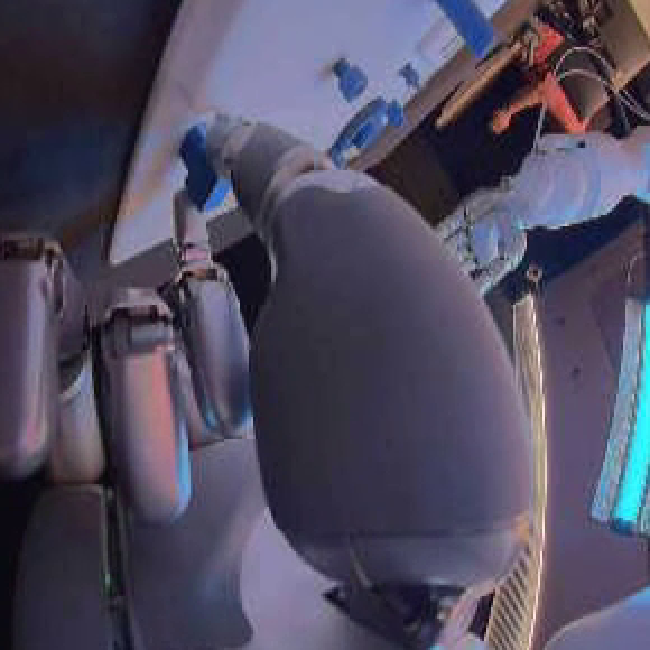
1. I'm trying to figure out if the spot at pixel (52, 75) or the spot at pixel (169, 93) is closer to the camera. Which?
The spot at pixel (52, 75) sits closer.
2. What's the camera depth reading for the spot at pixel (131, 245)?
Looks like 15.0 cm.
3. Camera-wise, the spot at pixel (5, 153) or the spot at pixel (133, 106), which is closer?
I'd say the spot at pixel (5, 153).
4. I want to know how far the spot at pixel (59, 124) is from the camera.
Somewhere near 5.7 cm.
